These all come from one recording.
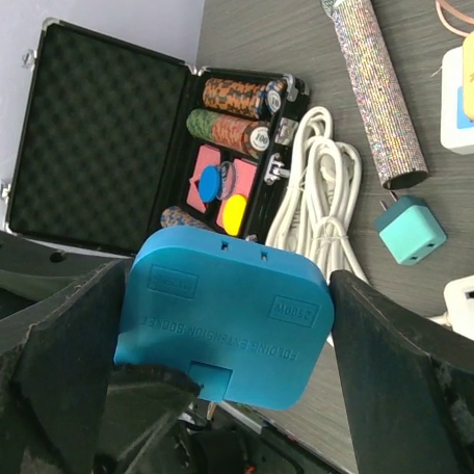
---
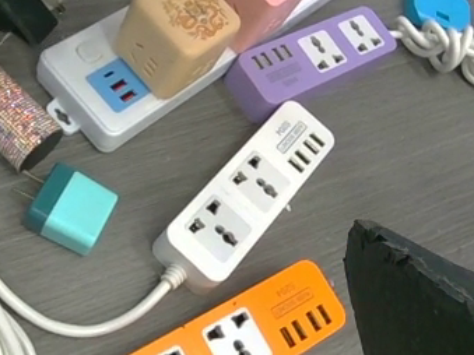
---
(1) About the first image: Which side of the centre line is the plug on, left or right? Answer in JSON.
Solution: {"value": "right"}
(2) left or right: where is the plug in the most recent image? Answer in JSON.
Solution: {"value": "left"}
